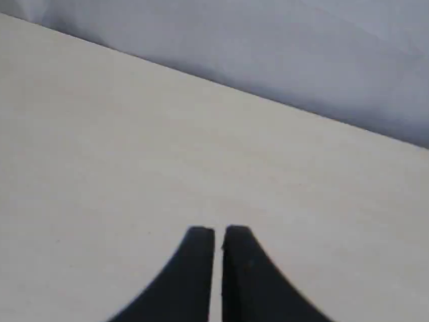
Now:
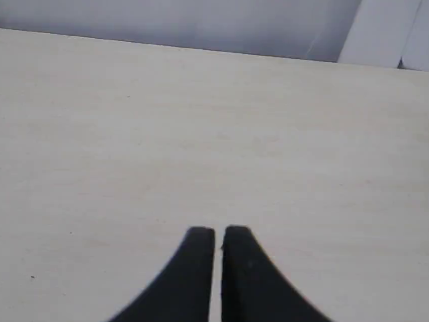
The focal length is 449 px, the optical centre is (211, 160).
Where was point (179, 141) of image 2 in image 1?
[331, 253]
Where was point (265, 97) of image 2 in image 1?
[425, 215]
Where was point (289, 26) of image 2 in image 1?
out of view
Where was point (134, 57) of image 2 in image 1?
[312, 137]
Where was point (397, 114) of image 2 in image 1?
out of view
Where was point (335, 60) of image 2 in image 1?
out of view
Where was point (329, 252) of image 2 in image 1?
out of view
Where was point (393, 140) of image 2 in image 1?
out of view
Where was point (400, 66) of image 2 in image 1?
out of view
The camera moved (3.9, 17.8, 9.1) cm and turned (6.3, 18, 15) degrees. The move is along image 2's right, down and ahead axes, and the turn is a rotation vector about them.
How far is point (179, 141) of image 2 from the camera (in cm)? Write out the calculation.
In image 1: (331, 253)
Lens distortion: small
With the camera's turn undone = (331, 253) rotated by (-6.3, -18, -15) degrees = (216, 285)
Parallax in y = 285 - 141 = 144 px
Pixels from centre = 285 - 160 = 125 px
Depth = (focal length * move down - pixels from centre * move ahead) / parallax = (449 * 17.8 - 125 * 9.1) / 144 = (7992.2 - 1137.5) / 144 = 6854.7 / 144 = 47.6 cm
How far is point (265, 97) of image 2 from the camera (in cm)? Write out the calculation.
In image 1: (425, 215)
Lens distortion: small
With the camera's turn undone = (425, 215) rotated by (-6.3, -18, -15) degrees = (285, 223)
Parallax in y = 223 - 97 = 126 px
Pixels from centre = 223 - 160 = 63 px
Depth = (focal length * move down - pixels from centre * move ahead) / parallax = (449 * 17.8 - 63 * 9.1) / 126 = (7992.2 - 573.3) / 126 = 7418.9 / 126 = 58.9 cm
